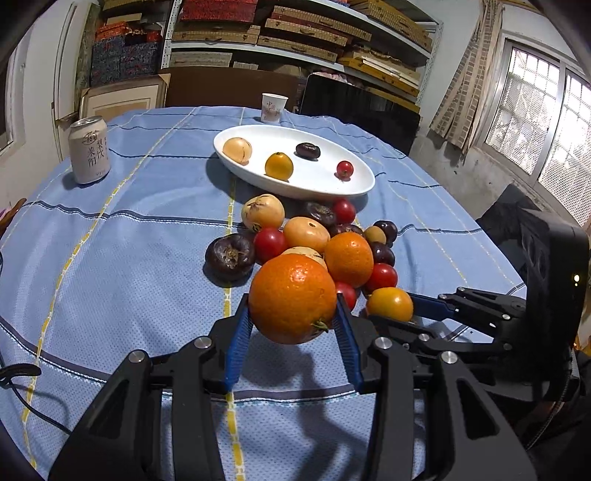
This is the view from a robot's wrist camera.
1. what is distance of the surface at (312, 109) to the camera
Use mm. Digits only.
1283
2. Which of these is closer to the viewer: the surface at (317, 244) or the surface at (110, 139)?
surface at (317, 244)
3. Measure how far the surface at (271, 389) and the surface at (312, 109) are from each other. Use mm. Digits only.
1516
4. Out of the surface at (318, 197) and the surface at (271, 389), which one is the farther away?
surface at (318, 197)
